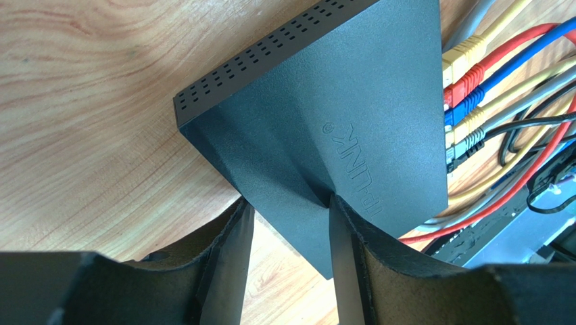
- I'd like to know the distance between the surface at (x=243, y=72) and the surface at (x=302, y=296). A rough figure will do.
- 21cm
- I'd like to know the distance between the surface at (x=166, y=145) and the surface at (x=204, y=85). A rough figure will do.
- 3cm
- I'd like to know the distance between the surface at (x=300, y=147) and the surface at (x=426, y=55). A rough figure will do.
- 6cm
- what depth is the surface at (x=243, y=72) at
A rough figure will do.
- 10cm
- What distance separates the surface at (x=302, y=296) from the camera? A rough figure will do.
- 26cm
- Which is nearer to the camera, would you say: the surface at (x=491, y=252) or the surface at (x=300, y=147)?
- the surface at (x=300, y=147)
